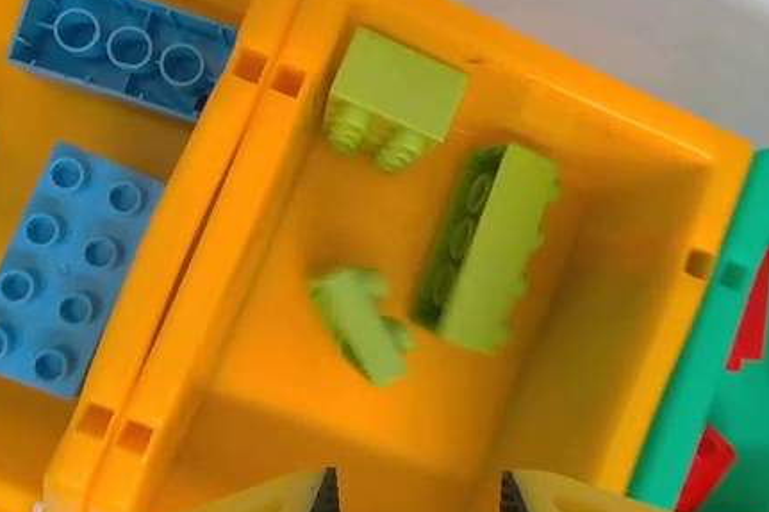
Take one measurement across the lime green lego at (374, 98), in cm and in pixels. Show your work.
Actual size ≈ 3.1 cm
Edges: (335, 81), (447, 131)
Size in pixels = sqrt((447 - 335)^2 + (131 - 81)^2) = 123 px
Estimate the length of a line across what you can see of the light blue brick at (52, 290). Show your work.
Actual size ≈ 6.3 cm
Edges: (16, 380), (107, 161)
Size in pixels = sqrt((107 - 16)^2 + (380 - 161)^2) = 237 px
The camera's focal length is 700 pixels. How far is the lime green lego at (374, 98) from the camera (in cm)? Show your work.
Distance = focal length * actual size / size in pixels = 700 * 3.1 / 123 = 17.6 cm
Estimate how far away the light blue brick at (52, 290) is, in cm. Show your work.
Distance = focal length * actual size / size in pixels = 700 * 6.3 / 237 = 18.6 cm
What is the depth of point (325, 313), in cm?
23.0
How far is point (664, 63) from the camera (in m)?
0.26
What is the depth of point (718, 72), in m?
0.26
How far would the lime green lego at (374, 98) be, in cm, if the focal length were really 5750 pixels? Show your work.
Distance = focal length * actual size / size in pixels = 5750 * 3.1 / 123 = 144.9 cm
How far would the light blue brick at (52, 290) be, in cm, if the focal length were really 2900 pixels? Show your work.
Distance = focal length * actual size / size in pixels = 2900 * 6.3 / 237 = 77.1 cm
